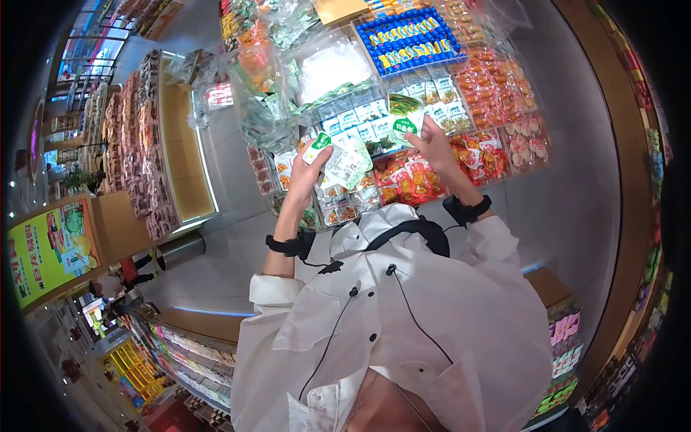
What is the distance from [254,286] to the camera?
1.291 feet

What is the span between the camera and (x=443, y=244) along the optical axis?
1.693 ft

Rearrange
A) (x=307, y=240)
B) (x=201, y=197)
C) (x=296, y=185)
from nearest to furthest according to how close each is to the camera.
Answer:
(x=296, y=185) < (x=307, y=240) < (x=201, y=197)

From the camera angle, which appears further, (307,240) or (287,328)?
(307,240)

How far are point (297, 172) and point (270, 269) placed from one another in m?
0.197

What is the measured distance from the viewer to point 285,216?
0.409 metres

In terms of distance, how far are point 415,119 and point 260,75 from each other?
69.4 cm

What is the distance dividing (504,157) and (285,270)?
0.870m

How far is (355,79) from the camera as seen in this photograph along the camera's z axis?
55.7 cm

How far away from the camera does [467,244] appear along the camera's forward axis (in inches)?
16.49

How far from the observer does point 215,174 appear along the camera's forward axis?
193.4 centimetres

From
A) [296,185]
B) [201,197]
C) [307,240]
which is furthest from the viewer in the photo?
[201,197]

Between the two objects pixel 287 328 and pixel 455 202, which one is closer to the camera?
pixel 287 328

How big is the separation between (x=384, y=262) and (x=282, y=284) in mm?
200

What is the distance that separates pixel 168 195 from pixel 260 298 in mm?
1687

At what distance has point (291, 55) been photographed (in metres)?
0.563

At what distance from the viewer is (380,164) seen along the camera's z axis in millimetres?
834

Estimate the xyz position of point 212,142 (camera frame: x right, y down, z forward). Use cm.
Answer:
(-133.6, -74.5, 187.8)

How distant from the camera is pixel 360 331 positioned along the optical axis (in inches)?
10.37

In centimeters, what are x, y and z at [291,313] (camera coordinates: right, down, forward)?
(-8.6, 16.5, 33.8)

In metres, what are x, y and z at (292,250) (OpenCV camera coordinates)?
(-0.102, 0.071, 0.431)

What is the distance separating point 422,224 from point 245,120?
66.4 cm

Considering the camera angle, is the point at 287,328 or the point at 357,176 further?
the point at 357,176
